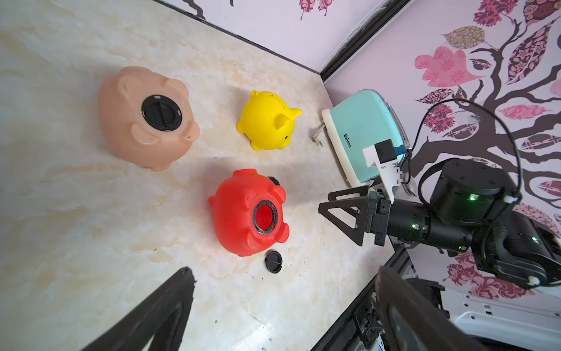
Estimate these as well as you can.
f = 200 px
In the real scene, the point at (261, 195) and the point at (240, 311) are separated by 17.2 centimeters, point to point.
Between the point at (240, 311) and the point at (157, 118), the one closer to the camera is the point at (157, 118).
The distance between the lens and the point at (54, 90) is 25.8 centimeters.
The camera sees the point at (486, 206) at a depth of 23.5 centimeters.
